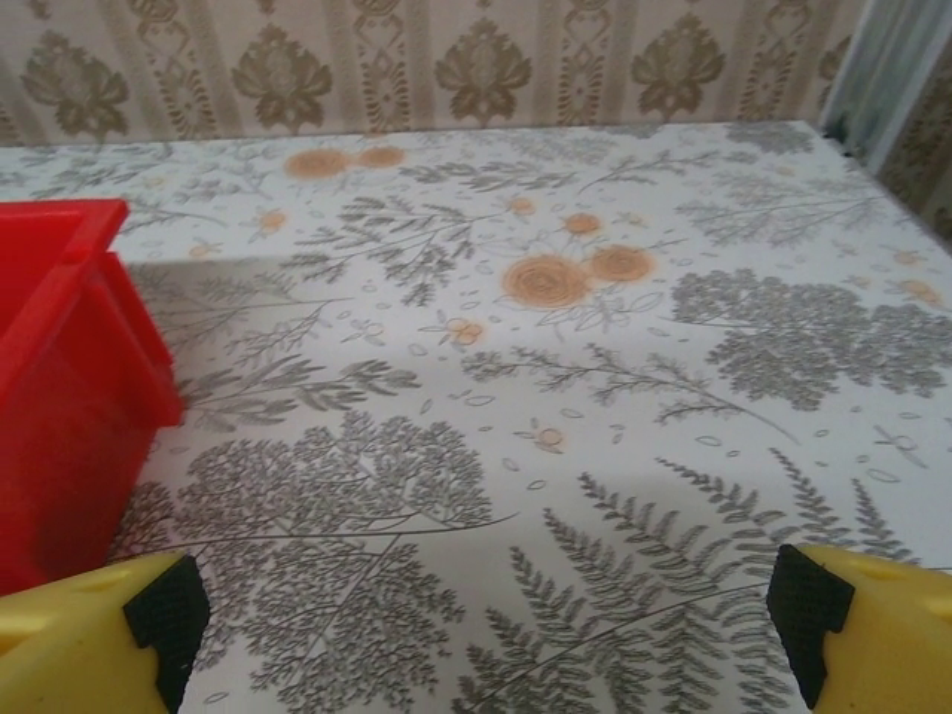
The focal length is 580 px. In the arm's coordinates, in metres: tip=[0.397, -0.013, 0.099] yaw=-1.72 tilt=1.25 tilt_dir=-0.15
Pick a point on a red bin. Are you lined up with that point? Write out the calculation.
Red bin: pixel (87, 387)
Going straight down, the gripper lands: below the image
Error right in the image ~ -0.115 m
Error up in the image ~ 0.074 m
Image right, in the arm's axes = (cos(yaw), sin(yaw)) = (cos(-1.72), sin(-1.72)) = (-0.149, -0.989)
Image up, in the arm's axes = (-sin(yaw), cos(yaw)) = (0.989, -0.149)
Move = error right * image right + error up * image up = -0.115 * (-0.149, -0.989) + 0.074 * (0.989, -0.149) = (0.090, 0.103) m
New position = tip + move = (0.397, -0.013) + (0.090, 0.103) = (0.487, 0.090) m
Length of the move = sqrt(0.090**2 + 0.103**2) = 0.137 m
Lined up (within 0.02 m)? 0.137 >= 0.02, so no
